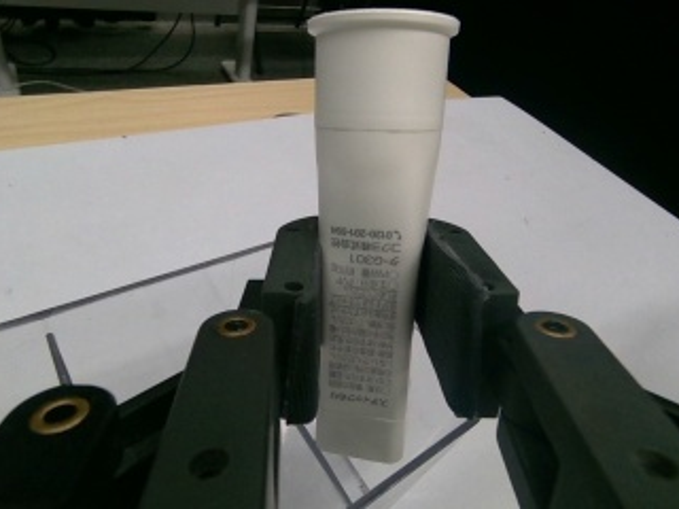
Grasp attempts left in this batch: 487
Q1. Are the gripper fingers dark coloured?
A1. Yes, they're dark.

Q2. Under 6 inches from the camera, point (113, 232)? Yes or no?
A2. no

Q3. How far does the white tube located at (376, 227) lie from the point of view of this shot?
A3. 3.7 inches

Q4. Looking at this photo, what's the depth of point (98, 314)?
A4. 8.1 inches

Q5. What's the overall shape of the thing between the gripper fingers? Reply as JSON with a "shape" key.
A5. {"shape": "tapered tube"}

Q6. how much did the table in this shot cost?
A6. Can't tell the table's price from a photo.

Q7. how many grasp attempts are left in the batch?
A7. 487 grasp attempts

